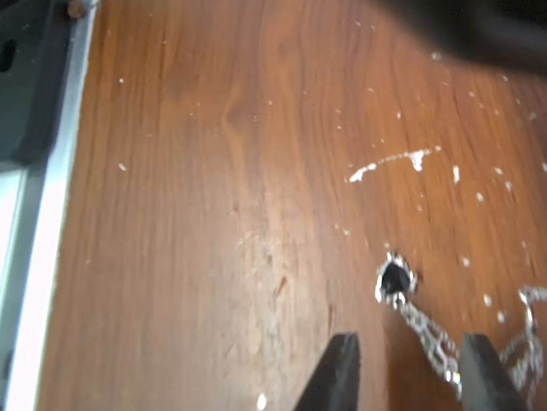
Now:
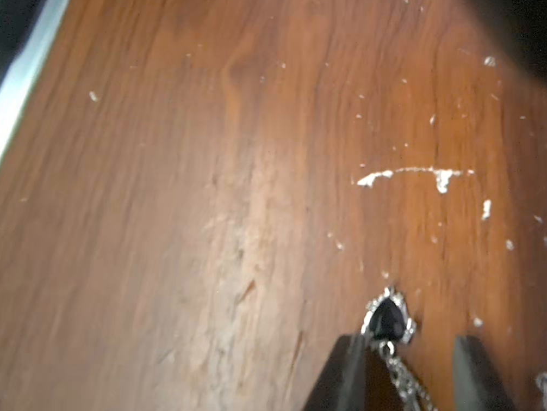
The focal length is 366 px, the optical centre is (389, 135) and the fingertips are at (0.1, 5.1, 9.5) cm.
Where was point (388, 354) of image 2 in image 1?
[401, 304]
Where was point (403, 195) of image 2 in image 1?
[388, 180]
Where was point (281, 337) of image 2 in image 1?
[315, 312]
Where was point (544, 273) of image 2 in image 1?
[511, 210]
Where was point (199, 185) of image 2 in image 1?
[224, 215]
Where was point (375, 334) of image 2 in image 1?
[387, 290]
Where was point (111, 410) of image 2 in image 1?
[196, 400]
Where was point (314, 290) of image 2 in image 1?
[333, 271]
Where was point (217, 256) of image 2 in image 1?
[252, 265]
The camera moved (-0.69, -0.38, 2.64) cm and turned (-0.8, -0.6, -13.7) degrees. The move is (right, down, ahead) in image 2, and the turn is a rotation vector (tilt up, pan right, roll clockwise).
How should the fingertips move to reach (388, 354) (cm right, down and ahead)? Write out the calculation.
Match in image 1: (401, 304)
Lens distortion: small
Corrected for the turn = (401, 304) rotated by (0.8, 0.6, 13.7) degrees = (365, 296)
Disparity in y = 296 - 354 = -58 px
Pixels from centre = 296 - 135 = 161 px
Depth = (focal length * move down - pixels from centre * move ahead) / disparity = (366 * (-0.38) - 161 * 2.64) / (-58) = (-139.08 - 425.04) / (-58) = -564.12 / (-58) = 9.7 cm
Right of the camera: about 0.0 cm
Down from the camera: about 5.4 cm
Offset = (right, down, depth) - fingertips = (0.0, 5.4, 9.7) - (0.1, 5.1, 9.5) = (-0.1, 0.3, 0.2) cm
Would closing now pinch that exact spot? yes
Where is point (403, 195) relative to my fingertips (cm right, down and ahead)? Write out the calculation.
Match in image 1: (388, 180)
Lens distortion: small
Corrected for the turn = (388, 180) rotated by (0.8, 0.6, 13.7) degrees = (382, 174)
Disparity in x = 382 - 403 = -21 px
Pixels from centre = 382 - 389 = -7 px
Depth = (focal length * move right - pixels from centre * move ahead) / disparity = (366 * (-0.69) - (-7) * 2.64) / (-21) = (-252.54 - (-18.48)) / (-21) = -234.06 / (-21) = 11.1 cm
Right of the camera = (x - centre x) * depth / focal length = (403 - 389) * 11.1 / 366 = 0.4 cm
Down from the camera = (y - centre y) * depth / focal length = (195 - 135) * 11.1 / 366 = 1.8 cm
Offset = (right, down, depth) - fingertips = (0.4, 1.8, 11.1) - (0.1, 5.1, 9.5) = (0.3, -3.3, 1.6) cm
Would closing now pinch that exact spot? no
